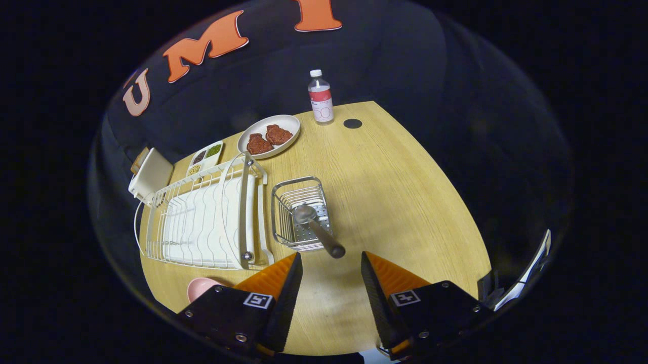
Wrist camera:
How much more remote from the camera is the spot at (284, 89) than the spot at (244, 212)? 22.8 centimetres
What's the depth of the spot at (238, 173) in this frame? 36.5 centimetres
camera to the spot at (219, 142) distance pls 46.7 centimetres
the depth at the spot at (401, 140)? 37.7 centimetres
